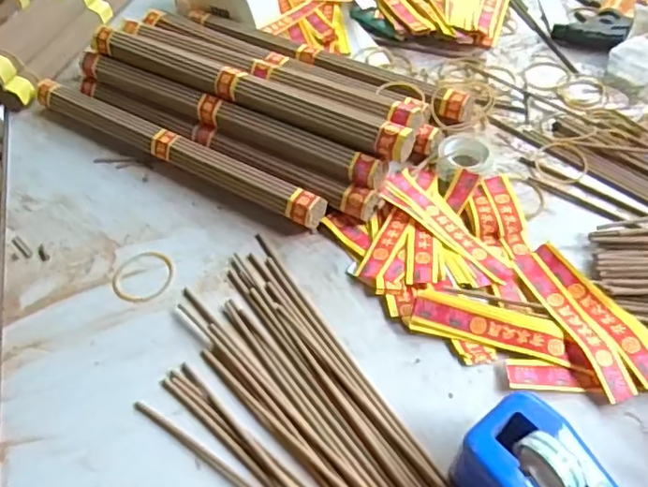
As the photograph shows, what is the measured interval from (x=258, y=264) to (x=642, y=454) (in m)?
0.275

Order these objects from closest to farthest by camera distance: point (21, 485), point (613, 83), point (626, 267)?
point (21, 485)
point (626, 267)
point (613, 83)

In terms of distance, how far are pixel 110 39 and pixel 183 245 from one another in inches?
8.76

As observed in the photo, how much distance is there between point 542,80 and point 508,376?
324 millimetres

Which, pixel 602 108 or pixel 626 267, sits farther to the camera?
pixel 602 108

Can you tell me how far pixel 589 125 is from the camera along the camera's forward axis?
0.510m

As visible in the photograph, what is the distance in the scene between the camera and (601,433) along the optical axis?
352 millimetres

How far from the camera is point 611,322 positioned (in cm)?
38.2

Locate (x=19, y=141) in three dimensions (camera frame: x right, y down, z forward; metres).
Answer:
(-0.285, -0.095, 0.553)

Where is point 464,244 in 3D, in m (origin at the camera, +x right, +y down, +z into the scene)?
(0.104, 0.001, 0.435)

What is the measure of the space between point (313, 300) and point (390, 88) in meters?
0.220

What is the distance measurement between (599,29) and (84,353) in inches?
21.57

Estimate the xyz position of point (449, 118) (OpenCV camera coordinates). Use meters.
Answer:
(0.111, -0.110, 0.522)

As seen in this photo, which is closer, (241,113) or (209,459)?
(209,459)

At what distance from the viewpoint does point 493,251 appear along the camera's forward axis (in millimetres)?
432

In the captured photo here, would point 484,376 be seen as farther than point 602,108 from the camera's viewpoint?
No

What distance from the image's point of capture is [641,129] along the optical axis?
507mm

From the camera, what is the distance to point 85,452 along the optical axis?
361mm

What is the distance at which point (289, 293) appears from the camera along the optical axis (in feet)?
1.393

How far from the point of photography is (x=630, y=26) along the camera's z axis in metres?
0.583

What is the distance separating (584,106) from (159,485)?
0.466 metres

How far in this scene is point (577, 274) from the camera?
1.345 ft

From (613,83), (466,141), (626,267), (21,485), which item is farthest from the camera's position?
(613,83)
